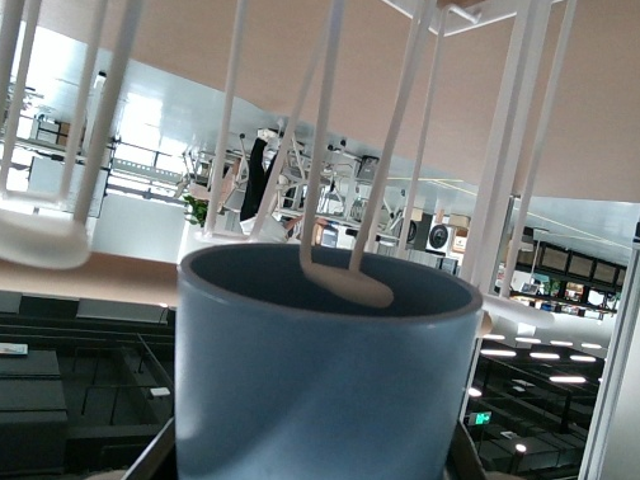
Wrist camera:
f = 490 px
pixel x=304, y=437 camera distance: 4 inches
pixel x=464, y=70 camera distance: 14 inches
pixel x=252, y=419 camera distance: 4 inches
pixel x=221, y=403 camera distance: 4 inches
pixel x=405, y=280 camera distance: 6 inches
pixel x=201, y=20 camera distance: 15 inches
